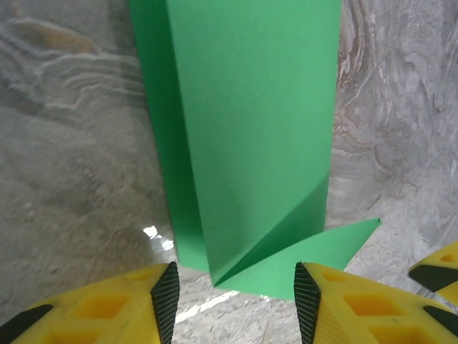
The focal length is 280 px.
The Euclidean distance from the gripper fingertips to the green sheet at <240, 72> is 68 mm.
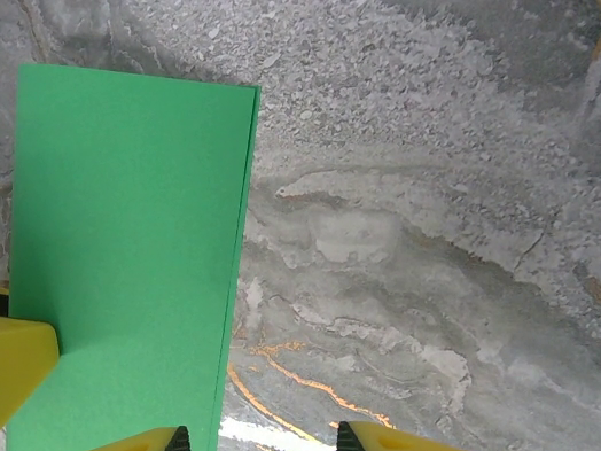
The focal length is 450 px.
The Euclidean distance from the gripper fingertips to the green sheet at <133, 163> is 100 mm.
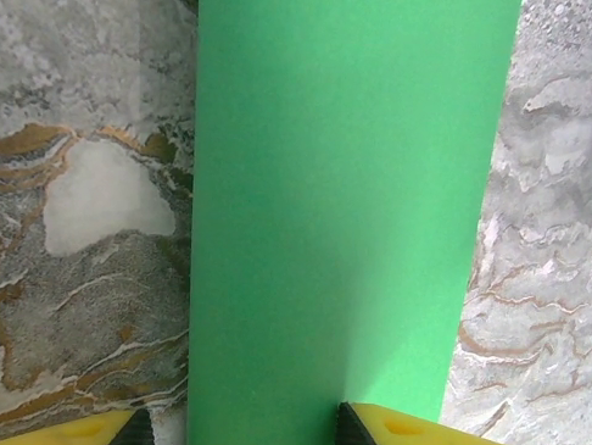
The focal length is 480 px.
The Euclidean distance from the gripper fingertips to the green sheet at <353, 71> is 69 mm.
